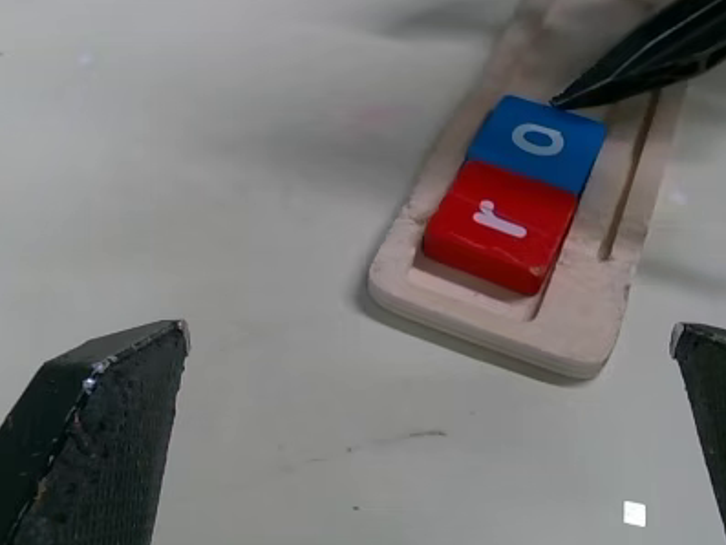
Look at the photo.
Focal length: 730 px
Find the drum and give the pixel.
I don't see any drum in this image.
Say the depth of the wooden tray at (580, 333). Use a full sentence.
As far as I can tell, the wooden tray at (580, 333) is 16.5 cm from the camera.
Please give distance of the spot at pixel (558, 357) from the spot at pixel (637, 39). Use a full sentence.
The spot at pixel (558, 357) and the spot at pixel (637, 39) sit about 9.6 cm from each other.
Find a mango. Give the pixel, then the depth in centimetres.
The camera can't see the mango from here.
